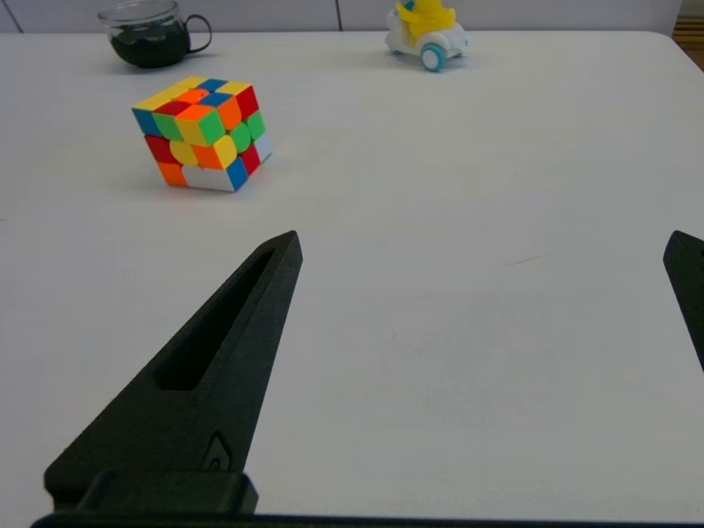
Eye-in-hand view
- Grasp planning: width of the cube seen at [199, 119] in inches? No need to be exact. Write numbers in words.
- Four inches.
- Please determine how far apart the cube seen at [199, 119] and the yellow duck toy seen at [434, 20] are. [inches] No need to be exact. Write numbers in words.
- Twelve inches.
